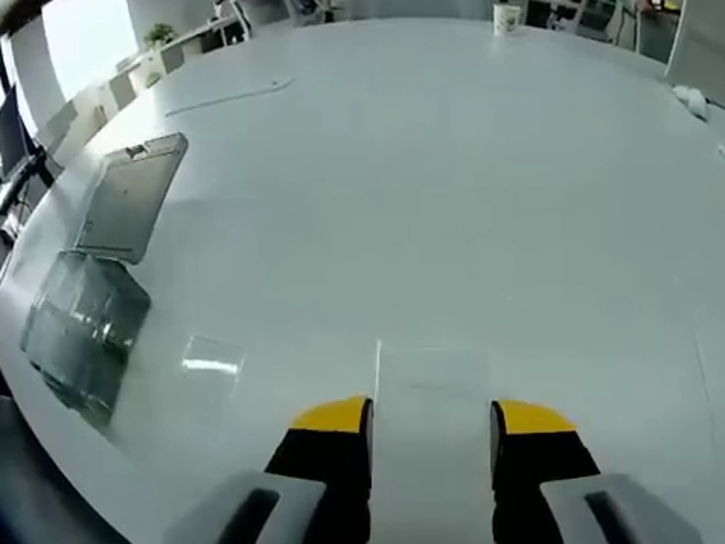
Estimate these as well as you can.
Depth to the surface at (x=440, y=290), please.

18.8 cm

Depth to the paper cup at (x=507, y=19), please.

52.7 cm

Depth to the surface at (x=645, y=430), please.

10.8 cm

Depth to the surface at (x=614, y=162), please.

24.0 cm

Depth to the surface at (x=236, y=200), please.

27.8 cm

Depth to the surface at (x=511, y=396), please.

14.3 cm

